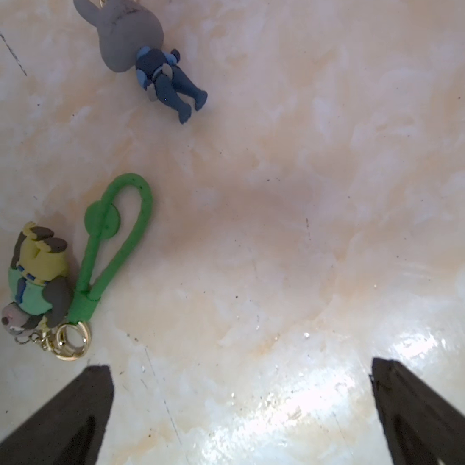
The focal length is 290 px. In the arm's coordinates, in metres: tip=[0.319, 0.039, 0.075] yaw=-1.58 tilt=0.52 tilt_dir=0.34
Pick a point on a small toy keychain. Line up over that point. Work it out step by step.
Small toy keychain: at (128, 26)
Spot straight below the gripper: (264, 324)
Error right in the image ≈ -0.064 m
Error up in the image ≈ 0.141 m
Image right, in the arm's axes = (cos(yaw), sin(yaw)) = (cos(-1.58), sin(-1.58)) = (-0.009, -1.000)
Image up, in the arm's axes = (-sin(yaw), cos(yaw)) = (1.000, -0.009)
Move = error right * image right + error up * image up = -0.064 * (-0.009, -1.000) + 0.141 * (1.000, -0.009) = (0.142, 0.063) m
New position = tip + move = (0.319, 0.039) + (0.142, 0.063) = (0.461, 0.102) m
Distance to move = sqrt(0.142^2 + 0.063^2) = 0.155 m
Lined up before moving (within 0.02 m)? 0.155 >= 0.02, so no
